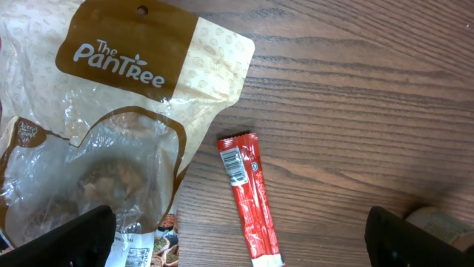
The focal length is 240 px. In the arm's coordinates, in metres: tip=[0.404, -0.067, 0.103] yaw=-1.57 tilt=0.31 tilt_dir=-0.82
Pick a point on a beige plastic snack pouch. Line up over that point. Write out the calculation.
Beige plastic snack pouch: at (124, 70)
Spot straight below the gripper: (205, 143)
Error right in the picture ≈ -0.053 m
Error up in the picture ≈ 0.057 m
Picture right, in the arm's axes = (cos(yaw), sin(yaw)) = (cos(-1.57), sin(-1.57)) = (0.001, -1.000)
Picture up, in the arm's axes = (-sin(yaw), cos(yaw)) = (1.000, 0.001)
Move = error right * picture right + error up * picture up = -0.053 * (0.001, -1.000) + 0.057 * (1.000, 0.001) = (0.057, 0.053) m
New position = tip + move = (0.404, -0.067) + (0.057, 0.053) = (0.461, -0.014) m
Length of the move = sqrt(0.057^2 + 0.053^2) = 0.078 m
Lined up before the move (within 0.02 m)? 0.078 >= 0.02, so no
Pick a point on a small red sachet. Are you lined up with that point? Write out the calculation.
Small red sachet: at (239, 150)
Spot straight below the gripper: (205, 143)
Error right in the picture ≈ 0.026 m
Error up in the picture ≈ -0.006 m
Picture right, in the arm's axes = (cos(yaw), sin(yaw)) = (cos(-1.57), sin(-1.57)) = (0.001, -1.000)
Picture up, in the arm's axes = (-sin(yaw), cos(yaw)) = (1.000, 0.001)
Move = error right * picture right + error up * picture up = 0.026 * (0.001, -1.000) + (-0.006) * (1.000, 0.001) = (-0.006, -0.026) m
New position = tip + move = (0.404, -0.067) + (-0.006, -0.026) = (0.398, -0.093) m
Length of the move = sqrt((-0.006)^2 + (-0.026)^2) = 0.027 m
Lined up (within 0.02 m)? 0.027 >= 0.02, so no
